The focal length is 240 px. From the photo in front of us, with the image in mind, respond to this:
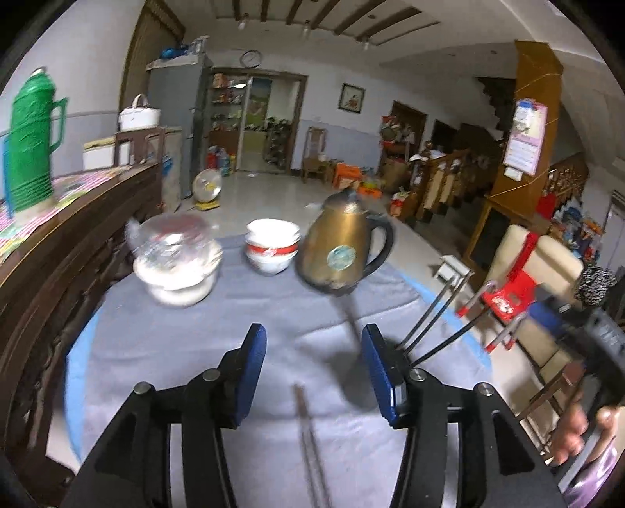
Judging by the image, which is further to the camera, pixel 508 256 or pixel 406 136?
pixel 406 136

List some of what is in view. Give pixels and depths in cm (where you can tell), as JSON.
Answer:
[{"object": "cloth", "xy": [195, 352], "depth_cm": 35.1}, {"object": "cup", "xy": [360, 381], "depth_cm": 36.5}, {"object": "plastic-wrapped bowl", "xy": [178, 258], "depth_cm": 36.5}, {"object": "loose chopsticks", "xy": [311, 438], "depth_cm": 27.0}, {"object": "red chair", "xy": [508, 297], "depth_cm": 131.8}, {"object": "green thermos", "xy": [31, 137]}]

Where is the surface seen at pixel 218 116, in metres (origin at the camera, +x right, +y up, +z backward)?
(-1.716, 2.780, -3.516)

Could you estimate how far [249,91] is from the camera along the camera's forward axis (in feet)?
11.12

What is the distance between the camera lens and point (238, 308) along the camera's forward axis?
46.0 cm

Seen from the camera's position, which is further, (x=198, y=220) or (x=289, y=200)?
(x=289, y=200)

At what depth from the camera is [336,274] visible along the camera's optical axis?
0.52 m

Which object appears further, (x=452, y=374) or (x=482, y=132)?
(x=482, y=132)

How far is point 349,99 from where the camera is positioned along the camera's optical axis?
148.34 inches

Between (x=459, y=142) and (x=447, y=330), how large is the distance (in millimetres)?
5894

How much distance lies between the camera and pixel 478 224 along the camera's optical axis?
188.1 centimetres

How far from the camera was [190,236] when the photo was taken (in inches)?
14.86

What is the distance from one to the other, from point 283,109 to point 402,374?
5.04 metres

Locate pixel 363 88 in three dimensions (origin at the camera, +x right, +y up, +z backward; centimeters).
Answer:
(102.1, 352.8, -367.3)

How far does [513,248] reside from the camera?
1.34 m

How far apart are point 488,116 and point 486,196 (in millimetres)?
3911

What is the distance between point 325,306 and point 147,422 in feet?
1.55

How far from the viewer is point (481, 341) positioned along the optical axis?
1341mm
